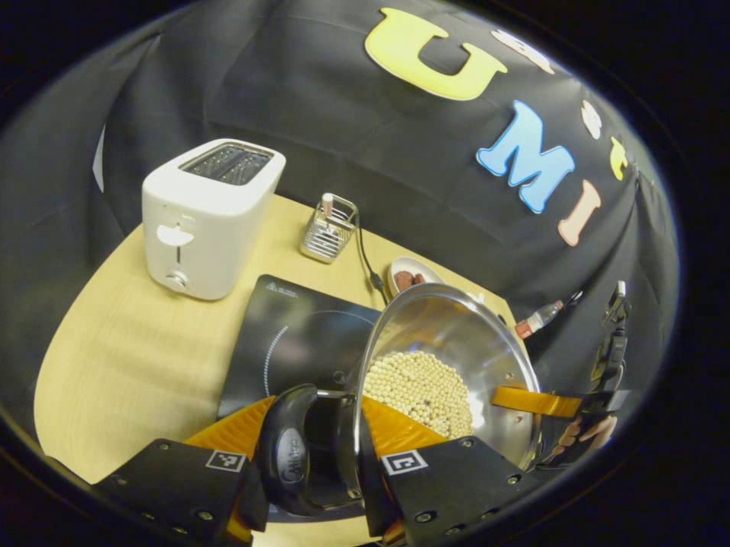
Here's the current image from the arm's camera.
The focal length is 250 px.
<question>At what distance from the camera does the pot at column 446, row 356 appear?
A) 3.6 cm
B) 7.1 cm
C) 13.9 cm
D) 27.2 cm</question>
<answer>D)</answer>
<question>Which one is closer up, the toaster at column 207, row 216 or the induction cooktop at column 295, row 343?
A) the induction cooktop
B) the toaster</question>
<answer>B)</answer>
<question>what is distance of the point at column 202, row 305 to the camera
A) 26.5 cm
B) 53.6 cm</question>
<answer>A)</answer>
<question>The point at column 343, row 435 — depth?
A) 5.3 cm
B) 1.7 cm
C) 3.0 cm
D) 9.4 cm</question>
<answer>D)</answer>
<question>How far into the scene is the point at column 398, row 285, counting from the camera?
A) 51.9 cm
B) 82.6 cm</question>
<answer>A)</answer>
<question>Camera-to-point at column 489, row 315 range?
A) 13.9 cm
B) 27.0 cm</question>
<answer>B)</answer>
